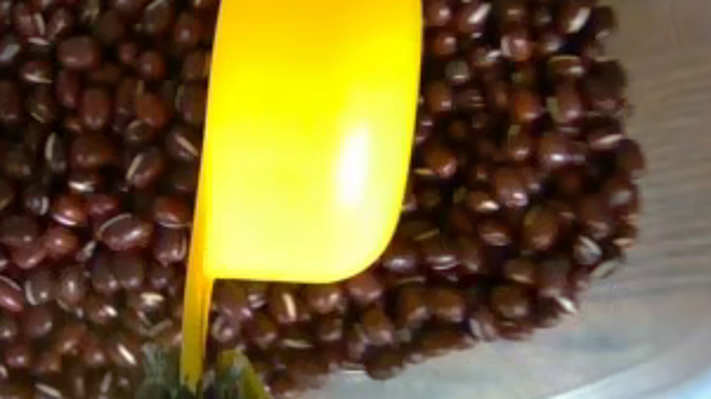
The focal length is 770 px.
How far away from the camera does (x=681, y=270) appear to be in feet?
0.71

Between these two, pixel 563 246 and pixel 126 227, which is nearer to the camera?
pixel 126 227

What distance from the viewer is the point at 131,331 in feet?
0.45

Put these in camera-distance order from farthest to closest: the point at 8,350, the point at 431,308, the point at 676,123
the point at 676,123 > the point at 431,308 > the point at 8,350

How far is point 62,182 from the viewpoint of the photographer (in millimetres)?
132

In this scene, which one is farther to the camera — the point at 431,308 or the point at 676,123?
the point at 676,123

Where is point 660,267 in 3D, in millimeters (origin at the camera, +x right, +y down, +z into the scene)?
(75, 16, 216)

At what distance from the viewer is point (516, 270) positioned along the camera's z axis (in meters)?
0.16

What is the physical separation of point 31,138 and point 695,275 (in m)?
0.17

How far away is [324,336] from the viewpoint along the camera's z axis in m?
0.15

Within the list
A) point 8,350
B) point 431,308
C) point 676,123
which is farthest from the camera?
point 676,123

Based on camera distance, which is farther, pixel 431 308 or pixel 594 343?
pixel 594 343

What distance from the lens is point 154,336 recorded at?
0.14 meters

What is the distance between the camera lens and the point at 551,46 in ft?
0.51

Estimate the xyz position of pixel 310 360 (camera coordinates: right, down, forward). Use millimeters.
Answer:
(-9, 30, 150)

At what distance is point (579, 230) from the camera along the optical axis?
0.16m

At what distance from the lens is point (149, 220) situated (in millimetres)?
134

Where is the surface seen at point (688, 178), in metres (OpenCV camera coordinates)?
(0.082, -0.006, 0.214)

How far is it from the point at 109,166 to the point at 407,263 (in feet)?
0.19

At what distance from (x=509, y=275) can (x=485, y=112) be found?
0.03m

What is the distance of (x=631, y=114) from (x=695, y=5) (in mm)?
31

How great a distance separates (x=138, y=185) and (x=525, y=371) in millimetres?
119
